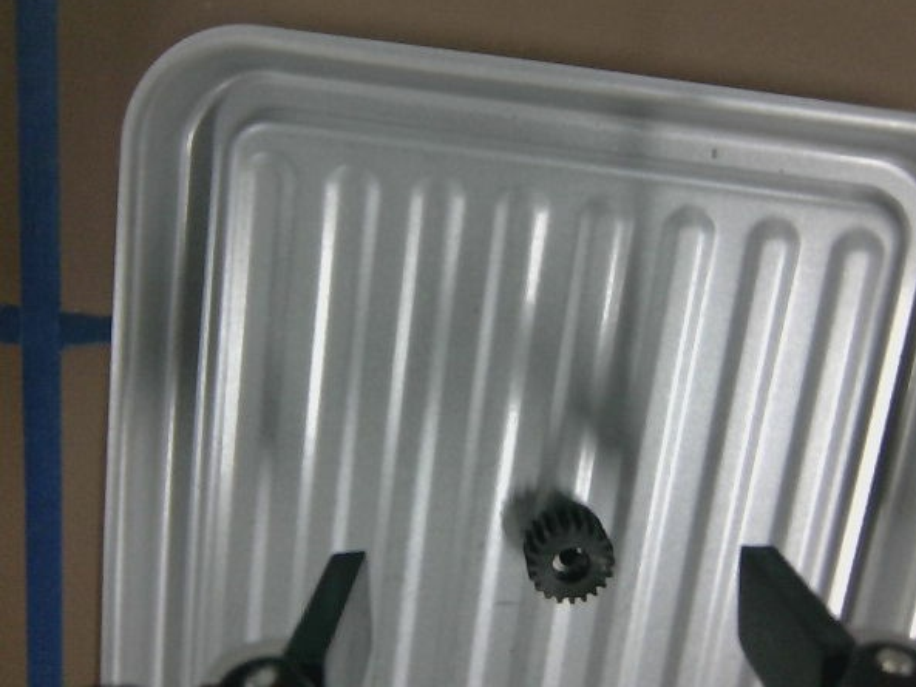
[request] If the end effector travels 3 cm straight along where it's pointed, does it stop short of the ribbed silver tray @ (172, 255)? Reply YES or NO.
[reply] NO
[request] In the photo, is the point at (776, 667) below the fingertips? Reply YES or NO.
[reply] YES.
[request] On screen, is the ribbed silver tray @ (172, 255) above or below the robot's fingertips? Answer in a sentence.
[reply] The ribbed silver tray @ (172, 255) appears above the robot's fingertips in the frame.
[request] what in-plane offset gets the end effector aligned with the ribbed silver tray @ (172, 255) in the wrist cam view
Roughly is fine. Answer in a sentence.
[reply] Along its own axes, the gripper should go toward the ribbed silver tray @ (172, 255) by 9 cm to the left and 7 cm up.
